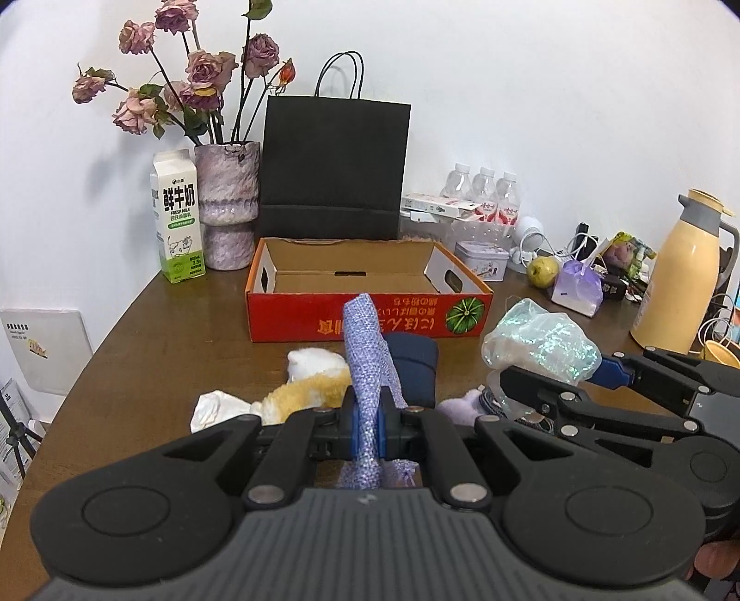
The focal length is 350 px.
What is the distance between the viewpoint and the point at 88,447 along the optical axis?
23.3 cm

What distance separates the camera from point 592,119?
0.67 meters

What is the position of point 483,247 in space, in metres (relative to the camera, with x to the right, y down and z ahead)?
(0.242, -0.130, 0.695)

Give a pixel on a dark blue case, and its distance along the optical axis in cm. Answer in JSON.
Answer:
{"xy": [414, 365], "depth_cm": 36.4}

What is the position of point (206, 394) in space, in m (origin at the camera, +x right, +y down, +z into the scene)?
(-0.164, 0.087, 0.315)

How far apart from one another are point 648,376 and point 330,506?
0.18 meters

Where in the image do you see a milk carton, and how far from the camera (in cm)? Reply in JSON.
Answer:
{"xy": [178, 222], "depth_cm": 51.6}

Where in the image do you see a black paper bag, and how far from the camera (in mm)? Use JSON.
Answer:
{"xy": [333, 171], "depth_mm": 569}

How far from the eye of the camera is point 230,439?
79mm

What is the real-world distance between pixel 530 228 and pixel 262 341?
631 millimetres

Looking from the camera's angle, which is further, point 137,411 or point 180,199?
point 180,199

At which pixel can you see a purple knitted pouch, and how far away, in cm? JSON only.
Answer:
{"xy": [368, 352], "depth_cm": 14.5}

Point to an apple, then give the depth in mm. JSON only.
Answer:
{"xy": [544, 271], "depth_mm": 654}

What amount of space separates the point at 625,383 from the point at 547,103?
78.4 cm

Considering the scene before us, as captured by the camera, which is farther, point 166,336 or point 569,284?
point 569,284

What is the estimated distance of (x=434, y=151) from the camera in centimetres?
68.1

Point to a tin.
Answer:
(481, 266)

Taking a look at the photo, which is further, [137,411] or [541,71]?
[541,71]

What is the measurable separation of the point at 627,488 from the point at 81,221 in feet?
3.16

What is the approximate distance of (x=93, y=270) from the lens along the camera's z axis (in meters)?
0.66

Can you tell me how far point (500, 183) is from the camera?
2.354 feet

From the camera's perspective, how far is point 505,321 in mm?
179

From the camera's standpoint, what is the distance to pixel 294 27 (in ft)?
1.66
